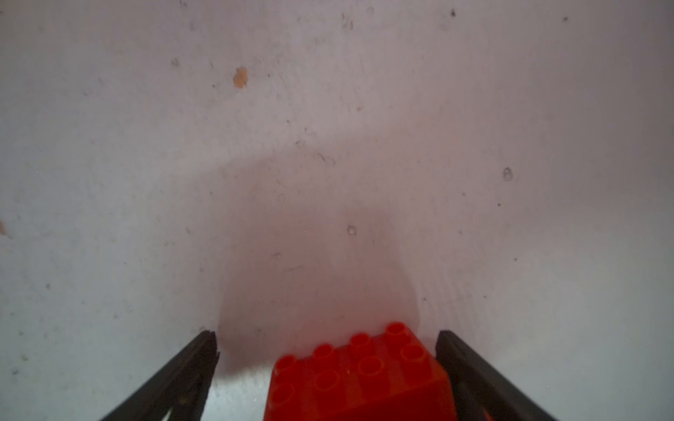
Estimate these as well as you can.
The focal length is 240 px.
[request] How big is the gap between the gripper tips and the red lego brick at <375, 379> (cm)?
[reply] I'd put it at 2.5 cm.
